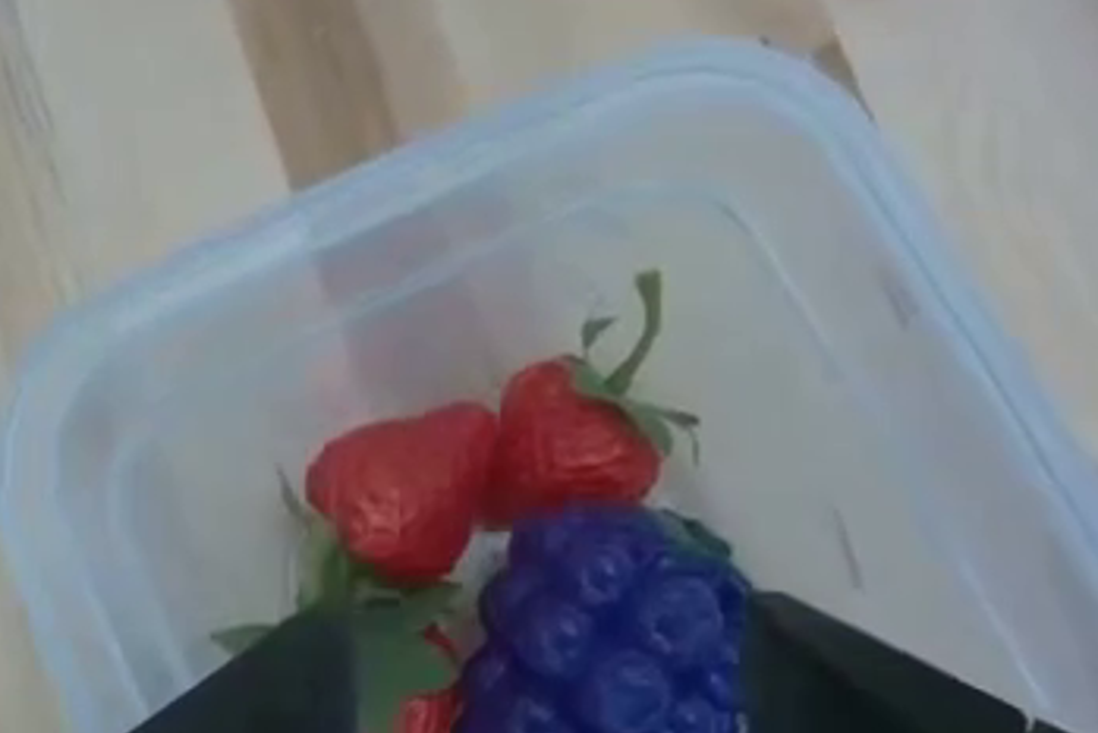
If a level laser beam moves downward across the image from its top, which of the purple berry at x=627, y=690 or the red strawberry at x=397, y=476 does it cross first?
Answer: the red strawberry
When handing tools across in bottom-to-top image order, which of the red strawberry at x=397, y=476 or the purple berry passes over last?
Answer: the red strawberry
In a photo editor, should I drag the purple berry right or left to bring it horizontally closer to the red strawberry at x=397, y=476?
Answer: left
